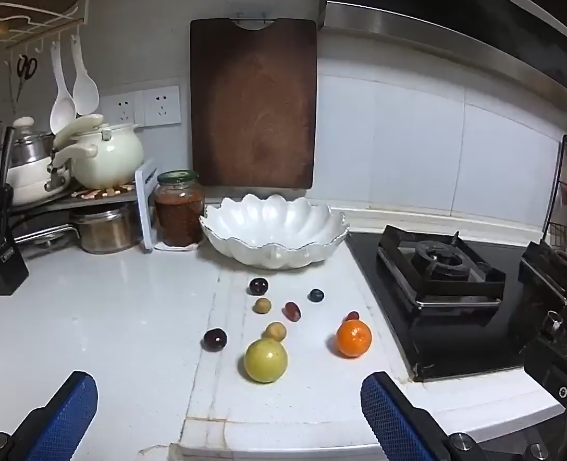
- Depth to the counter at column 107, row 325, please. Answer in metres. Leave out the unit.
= 0.38
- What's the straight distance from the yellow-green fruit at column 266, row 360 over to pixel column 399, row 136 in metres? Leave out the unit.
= 0.62
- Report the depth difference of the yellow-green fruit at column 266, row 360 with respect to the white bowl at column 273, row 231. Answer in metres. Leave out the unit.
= -0.39
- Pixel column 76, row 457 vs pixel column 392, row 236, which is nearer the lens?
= pixel column 76, row 457
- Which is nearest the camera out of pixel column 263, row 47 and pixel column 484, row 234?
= pixel column 263, row 47
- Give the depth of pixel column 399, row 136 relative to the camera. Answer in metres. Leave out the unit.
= 0.72
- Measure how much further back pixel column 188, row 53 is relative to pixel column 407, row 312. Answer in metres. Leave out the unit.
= 0.16
